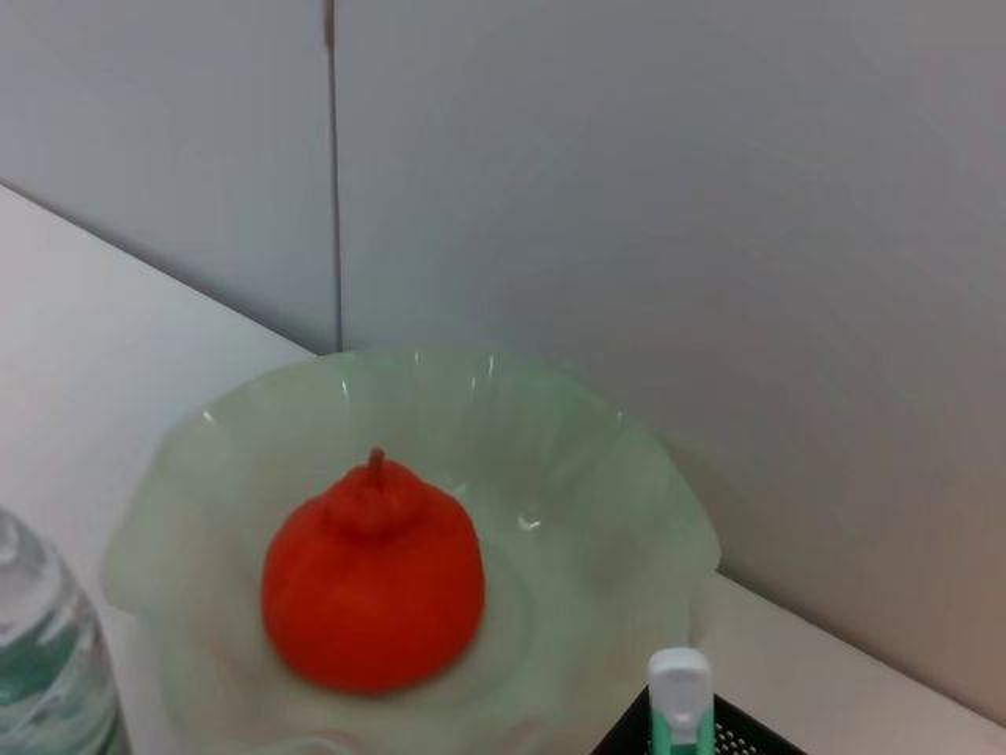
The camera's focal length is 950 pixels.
distance from camera to the orange at <373, 584>? Answer in metres. 0.33 m
Is the width of the orange at <373, 584> above 0.06 m? yes
depth from camera for the plate at <605, 474>
Answer in metres. 0.41 m
